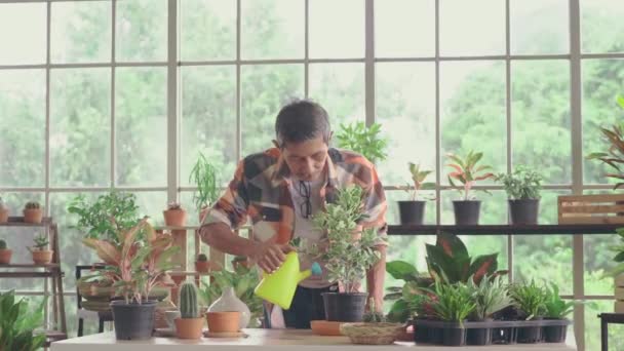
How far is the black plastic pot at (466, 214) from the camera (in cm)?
666.0
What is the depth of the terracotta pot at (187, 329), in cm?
293.0
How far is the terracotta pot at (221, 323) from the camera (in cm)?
298.8
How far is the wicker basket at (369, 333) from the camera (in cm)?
274.6
